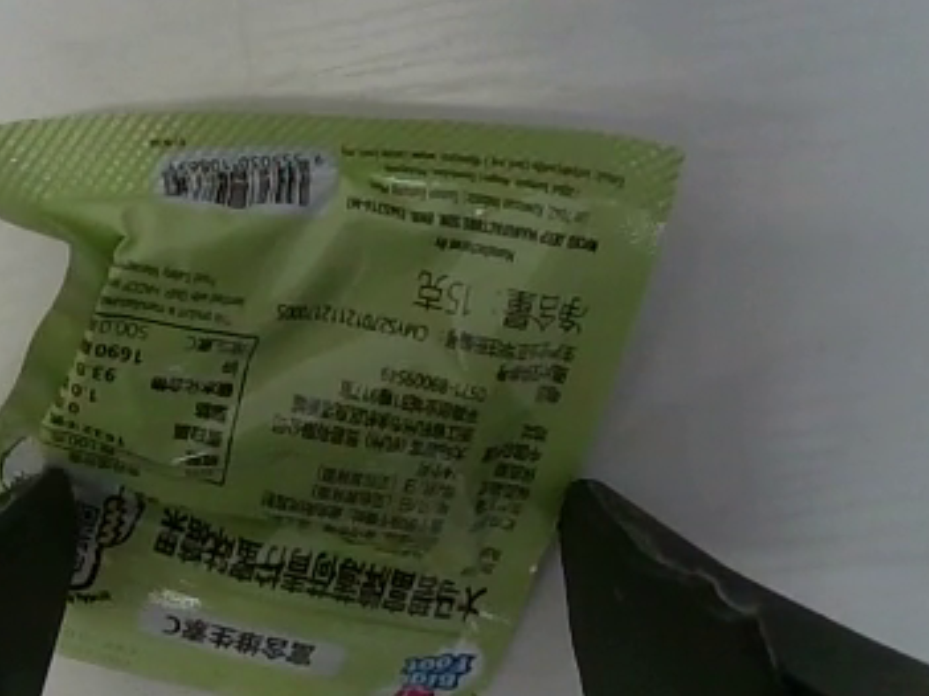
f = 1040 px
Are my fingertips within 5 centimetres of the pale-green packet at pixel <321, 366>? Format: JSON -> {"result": true}
